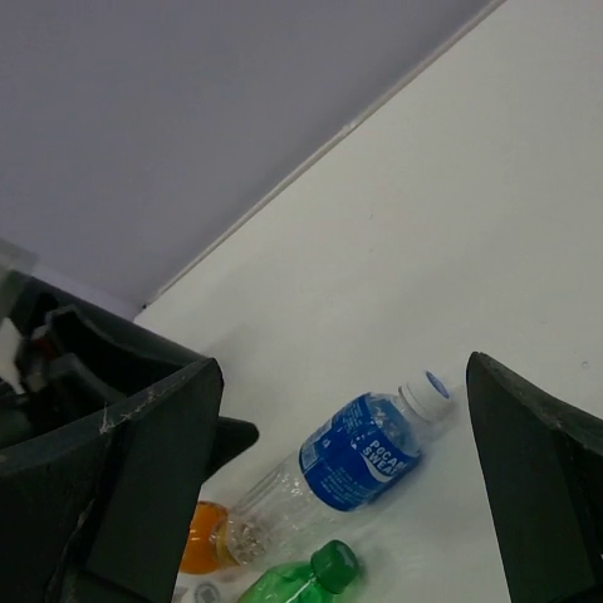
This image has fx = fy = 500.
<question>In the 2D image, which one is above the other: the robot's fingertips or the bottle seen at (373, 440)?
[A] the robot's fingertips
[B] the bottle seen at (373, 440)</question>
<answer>A</answer>
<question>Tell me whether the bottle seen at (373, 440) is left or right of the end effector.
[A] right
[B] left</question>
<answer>A</answer>
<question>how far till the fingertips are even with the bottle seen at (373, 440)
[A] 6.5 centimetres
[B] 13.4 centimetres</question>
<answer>A</answer>
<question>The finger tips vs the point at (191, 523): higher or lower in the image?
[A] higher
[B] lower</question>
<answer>A</answer>
